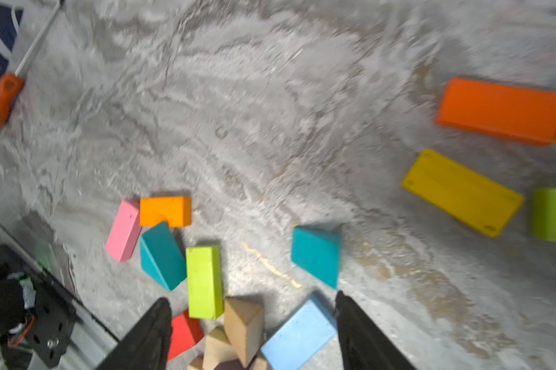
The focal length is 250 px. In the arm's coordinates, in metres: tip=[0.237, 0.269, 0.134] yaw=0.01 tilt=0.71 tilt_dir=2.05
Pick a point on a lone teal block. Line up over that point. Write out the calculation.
Lone teal block: at (315, 255)
Spot straight below the gripper: (307, 262)
Error right in the image ≈ 0.007 m
Error up in the image ≈ 0.006 m
Image right, in the arm's axes = (cos(yaw), sin(yaw)) = (cos(0.01), sin(0.01)) = (1.000, 0.010)
Image up, in the arm's axes = (-sin(yaw), cos(yaw)) = (-0.010, 1.000)
Move = error right * image right + error up * image up = 0.007 * (1.000, 0.010) + 0.006 * (-0.010, 1.000) = (0.007, 0.006) m
Target = tip + move = (0.237, 0.269) + (0.007, 0.006) = (0.244, 0.275) m
Distance to move = sqrt(0.007^2 + 0.006^2) = 0.009 m
Lined up before moving (within 0.02 m)? 0.009 < 0.02, so yes
